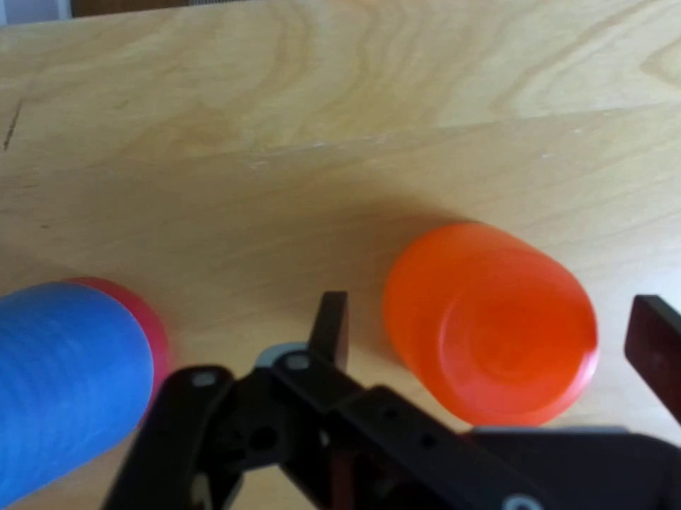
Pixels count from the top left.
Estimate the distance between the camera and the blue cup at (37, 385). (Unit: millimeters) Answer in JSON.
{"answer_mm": 170}
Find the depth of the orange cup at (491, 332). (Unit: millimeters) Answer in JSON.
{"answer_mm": 149}
